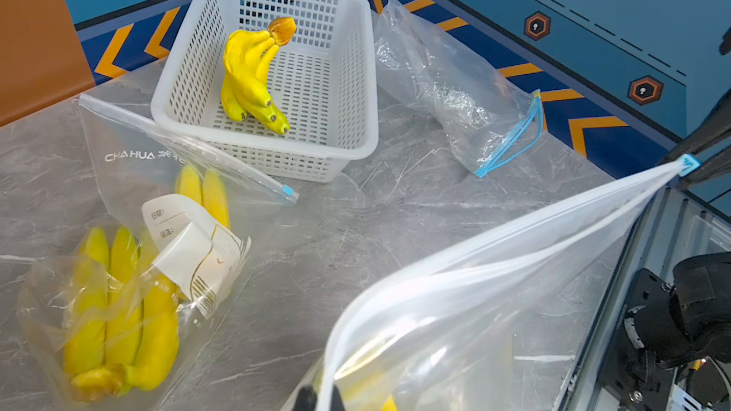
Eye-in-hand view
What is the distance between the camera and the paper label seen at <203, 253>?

315 mm

